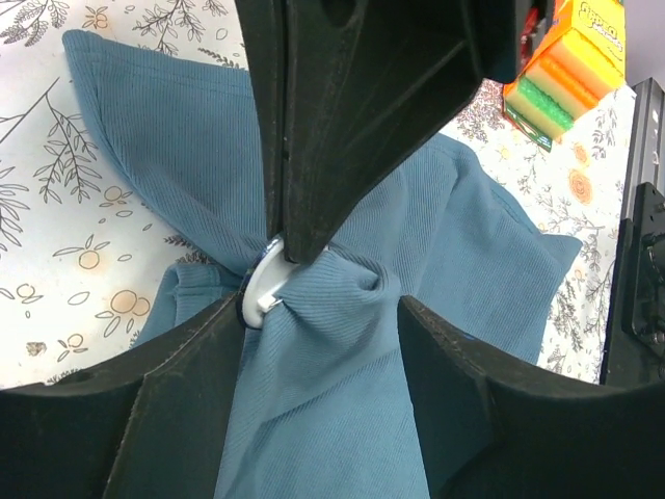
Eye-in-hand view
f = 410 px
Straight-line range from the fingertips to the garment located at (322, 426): 9.0 cm.
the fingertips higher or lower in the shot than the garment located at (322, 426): Higher.
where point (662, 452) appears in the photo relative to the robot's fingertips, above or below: Below.
